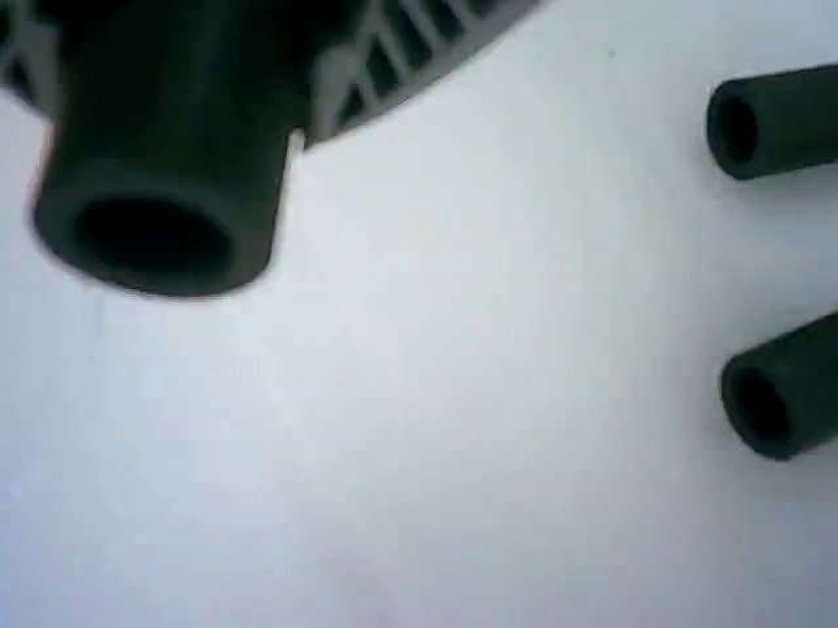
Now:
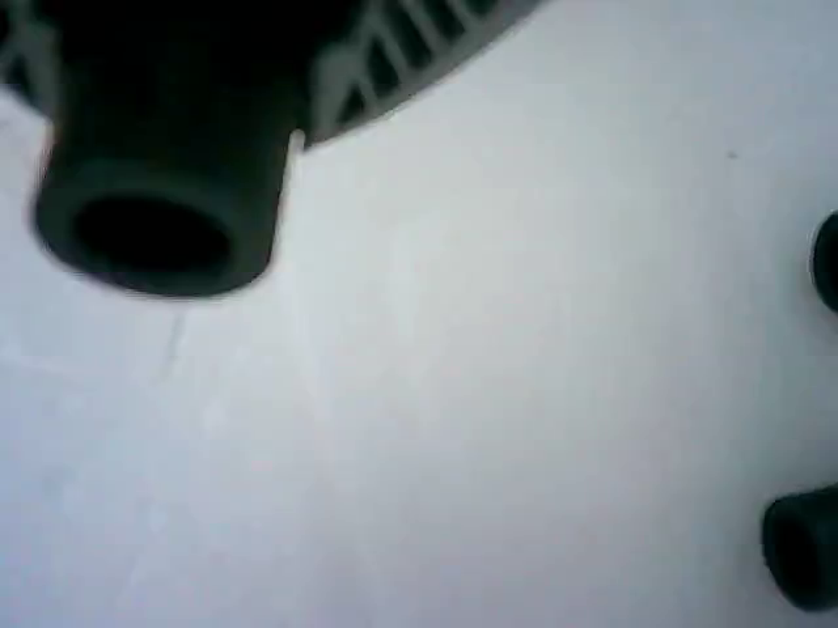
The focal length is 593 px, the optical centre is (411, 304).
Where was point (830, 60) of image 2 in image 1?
out of view
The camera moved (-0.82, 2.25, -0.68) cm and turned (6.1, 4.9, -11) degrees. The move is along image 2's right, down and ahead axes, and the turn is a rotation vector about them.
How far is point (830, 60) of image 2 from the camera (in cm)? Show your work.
Same point in image 1: out of view, so can't triangulate
Estimated depth ≈ 19.0 cm
